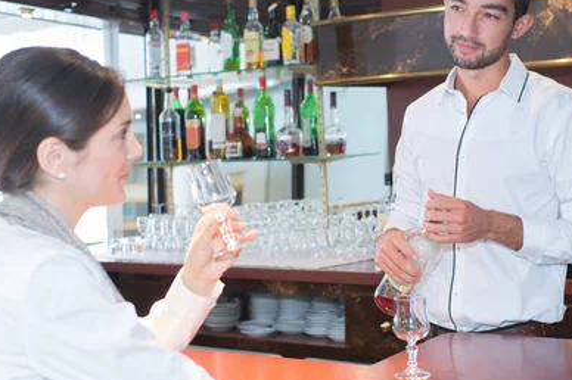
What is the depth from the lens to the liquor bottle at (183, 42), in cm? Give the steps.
Opposite edges: (184, 10), (183, 74)
Physical size across the line of sight ≈ 36.7 cm
Size in pixels = √((184 - 183)² + (74 - 10)²) = 64 px
Focal length ≈ 920 px
Distance = focal length × physical size / size in pixels = 920 × 36.7 / 64 = 527.6 cm
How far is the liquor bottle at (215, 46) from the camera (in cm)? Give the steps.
Opposite edges: (213, 20), (215, 72)
Physical size across the line of sight ≈ 29.8 cm
Size in pixels = √((215 - 213)² + (72 - 20)²) = 52 px
Distance = focal length × physical size / size in pixels = 920 × 29.8 / 52 = 527.2 cm
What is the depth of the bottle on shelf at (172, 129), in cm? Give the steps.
Opposite edges: (171, 89), (172, 161)
Physical size across the line of sight ≈ 41.2 cm
Size in pixels = √((172 - 171)² + (161 - 89)²) = 72 px
Distance = focal length × physical size / size in pixels = 920 × 41.2 / 72 = 526.4 cm
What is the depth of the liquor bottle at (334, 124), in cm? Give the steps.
Opposite edges: (335, 90), (334, 155)
Physical size across the line of sight ≈ 34.4 cm
Size in pixels = √((335 - 334)² + (155 - 90)²) = 65 px
Distance = focal length × physical size / size in pixels = 920 × 34.4 / 65 = 486.9 cm
